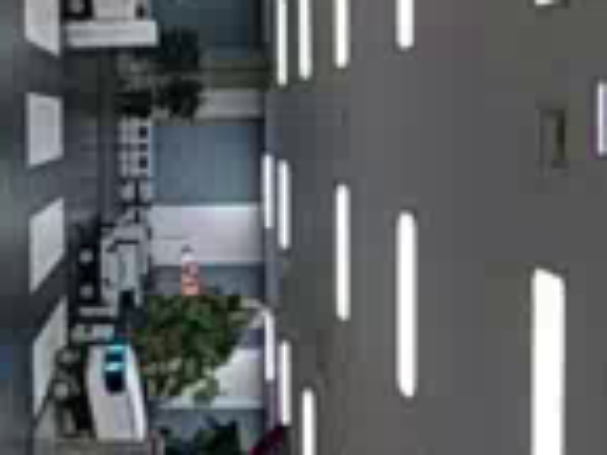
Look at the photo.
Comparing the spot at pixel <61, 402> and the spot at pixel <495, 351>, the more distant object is the spot at pixel <61, 402>.
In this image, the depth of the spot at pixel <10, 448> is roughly 5.8 metres.
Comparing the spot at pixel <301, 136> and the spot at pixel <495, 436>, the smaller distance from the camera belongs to the spot at pixel <495, 436>.
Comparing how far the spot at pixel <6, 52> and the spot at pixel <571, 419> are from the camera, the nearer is the spot at pixel <571, 419>.
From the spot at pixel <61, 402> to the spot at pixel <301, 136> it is 3.5 metres.
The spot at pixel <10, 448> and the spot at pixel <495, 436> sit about 2.9 metres from each other.
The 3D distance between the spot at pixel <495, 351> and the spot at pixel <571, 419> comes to 0.9 metres.
